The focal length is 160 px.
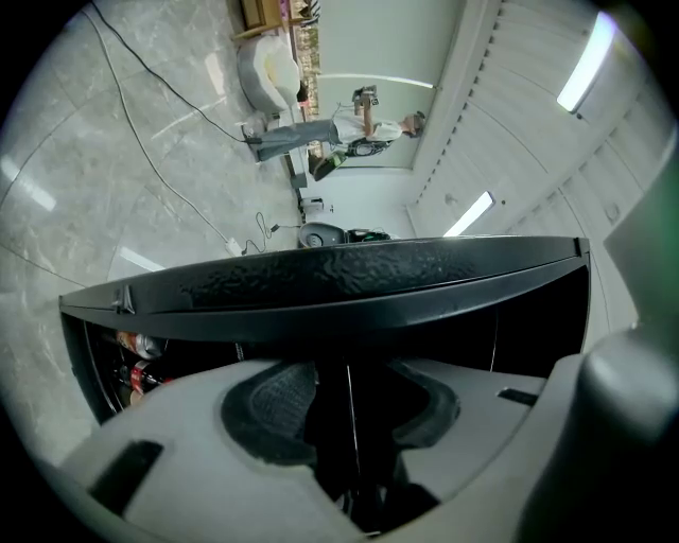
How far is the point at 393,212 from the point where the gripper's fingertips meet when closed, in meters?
4.054

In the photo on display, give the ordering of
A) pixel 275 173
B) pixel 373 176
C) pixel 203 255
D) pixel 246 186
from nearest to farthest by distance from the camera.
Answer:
pixel 203 255 < pixel 246 186 < pixel 275 173 < pixel 373 176

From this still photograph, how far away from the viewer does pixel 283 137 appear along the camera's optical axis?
1.222m

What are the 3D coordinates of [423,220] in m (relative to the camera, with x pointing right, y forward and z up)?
(1.959, 3.404, 1.175)

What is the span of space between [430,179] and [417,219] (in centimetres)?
99.0

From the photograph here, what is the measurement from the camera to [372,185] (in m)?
3.156

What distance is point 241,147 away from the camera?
1.033 meters

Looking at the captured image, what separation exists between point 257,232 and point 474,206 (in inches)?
97.00

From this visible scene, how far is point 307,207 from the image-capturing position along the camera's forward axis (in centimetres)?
338.6

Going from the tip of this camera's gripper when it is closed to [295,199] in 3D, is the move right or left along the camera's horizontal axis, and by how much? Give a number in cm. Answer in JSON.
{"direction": "left", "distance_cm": 91.7}

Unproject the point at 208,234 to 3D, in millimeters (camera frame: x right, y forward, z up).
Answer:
(-708, 718, 192)

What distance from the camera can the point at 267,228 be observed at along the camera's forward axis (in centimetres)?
158.7

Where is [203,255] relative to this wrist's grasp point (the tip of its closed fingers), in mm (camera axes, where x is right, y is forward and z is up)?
(-700, 562, 132)

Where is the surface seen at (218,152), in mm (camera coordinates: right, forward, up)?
(-780, 744, 761)

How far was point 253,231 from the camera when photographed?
1.254m

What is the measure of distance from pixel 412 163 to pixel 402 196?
79.9 cm

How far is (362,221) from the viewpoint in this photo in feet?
11.674

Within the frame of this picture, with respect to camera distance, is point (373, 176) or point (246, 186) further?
point (373, 176)

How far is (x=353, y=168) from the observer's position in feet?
9.751

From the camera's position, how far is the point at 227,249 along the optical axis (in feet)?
2.889

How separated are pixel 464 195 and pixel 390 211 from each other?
1786 mm

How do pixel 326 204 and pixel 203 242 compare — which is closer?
pixel 203 242

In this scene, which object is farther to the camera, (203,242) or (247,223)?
(247,223)

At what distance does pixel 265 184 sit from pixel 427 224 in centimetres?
329.6

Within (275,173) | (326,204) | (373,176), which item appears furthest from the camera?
(326,204)

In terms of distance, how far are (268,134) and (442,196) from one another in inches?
118.63
